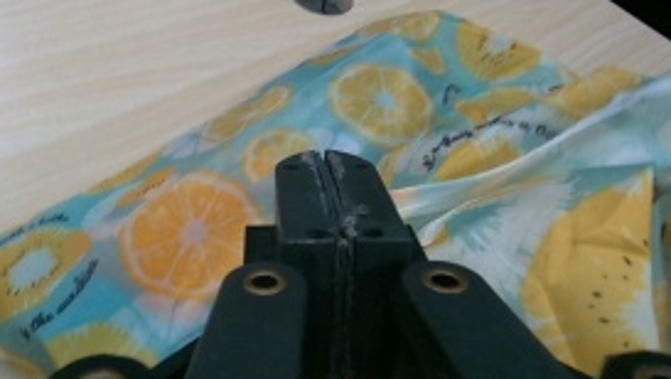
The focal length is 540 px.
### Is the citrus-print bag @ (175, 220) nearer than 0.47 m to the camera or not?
yes

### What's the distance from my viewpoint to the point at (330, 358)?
The camera is 8.6 cm from the point at (330, 358).

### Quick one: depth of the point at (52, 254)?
Looks like 19.4 cm.

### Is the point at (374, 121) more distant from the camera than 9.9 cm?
yes

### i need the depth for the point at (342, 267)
Roughly 8.2 cm.

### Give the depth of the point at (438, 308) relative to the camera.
Somewhere near 6.8 cm.

